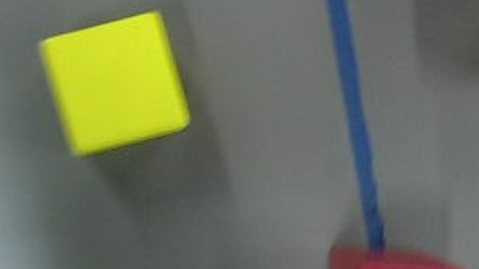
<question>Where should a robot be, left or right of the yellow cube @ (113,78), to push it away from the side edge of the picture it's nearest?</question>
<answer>Left</answer>
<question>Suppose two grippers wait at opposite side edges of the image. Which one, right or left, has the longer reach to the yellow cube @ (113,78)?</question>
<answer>Right</answer>
